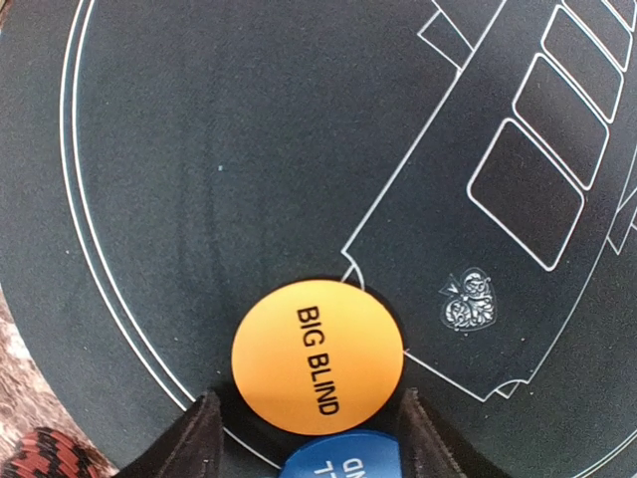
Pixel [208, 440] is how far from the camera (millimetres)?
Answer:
77 mm
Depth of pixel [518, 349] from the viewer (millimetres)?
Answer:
99 mm
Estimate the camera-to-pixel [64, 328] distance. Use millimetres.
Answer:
91 mm
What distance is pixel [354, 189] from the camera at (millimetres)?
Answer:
93 mm
